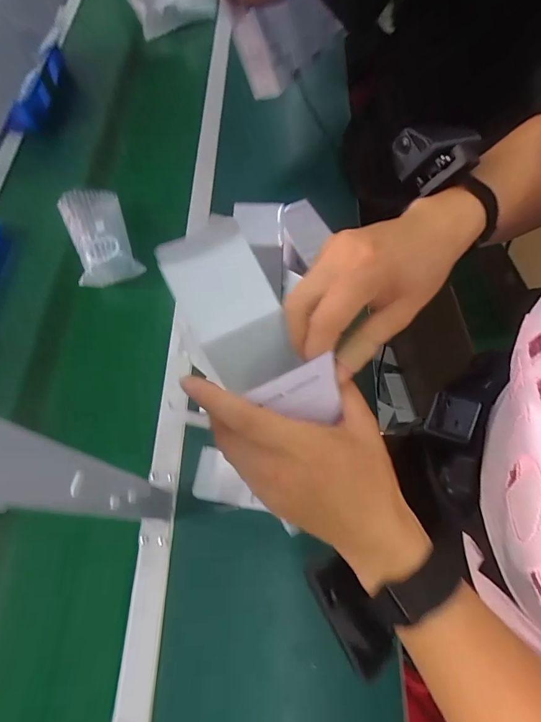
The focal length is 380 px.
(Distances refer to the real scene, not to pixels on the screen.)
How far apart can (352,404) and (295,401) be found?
42mm

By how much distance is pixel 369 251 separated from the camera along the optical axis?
21.5cm

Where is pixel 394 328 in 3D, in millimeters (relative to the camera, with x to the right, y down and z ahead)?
(80, -21, 247)

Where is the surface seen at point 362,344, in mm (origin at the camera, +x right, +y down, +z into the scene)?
(60, -11, 247)

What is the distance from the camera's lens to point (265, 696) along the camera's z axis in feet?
1.615

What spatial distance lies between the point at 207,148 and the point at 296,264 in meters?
1.132

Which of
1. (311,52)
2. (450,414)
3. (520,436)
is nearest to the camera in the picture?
(520,436)

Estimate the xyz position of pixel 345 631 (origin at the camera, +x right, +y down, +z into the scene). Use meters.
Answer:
(0.048, 0.174, 0.247)

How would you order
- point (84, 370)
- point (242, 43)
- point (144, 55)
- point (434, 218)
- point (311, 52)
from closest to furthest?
point (434, 218)
point (242, 43)
point (311, 52)
point (144, 55)
point (84, 370)

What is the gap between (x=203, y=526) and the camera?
590 millimetres

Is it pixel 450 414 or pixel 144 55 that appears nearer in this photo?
pixel 450 414

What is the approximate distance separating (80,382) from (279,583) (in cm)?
86.0

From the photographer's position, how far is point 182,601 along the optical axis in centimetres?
54.3

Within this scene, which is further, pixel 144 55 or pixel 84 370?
pixel 84 370

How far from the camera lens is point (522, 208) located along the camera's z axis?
31.4 centimetres

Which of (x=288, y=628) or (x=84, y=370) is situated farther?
(x=84, y=370)

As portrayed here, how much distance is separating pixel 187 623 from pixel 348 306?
0.527m

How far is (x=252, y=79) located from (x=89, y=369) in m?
0.872

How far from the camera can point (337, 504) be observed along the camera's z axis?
0.233 m

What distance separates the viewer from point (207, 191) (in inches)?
67.90

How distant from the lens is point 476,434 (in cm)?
39.3

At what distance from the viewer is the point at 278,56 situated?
62.0cm
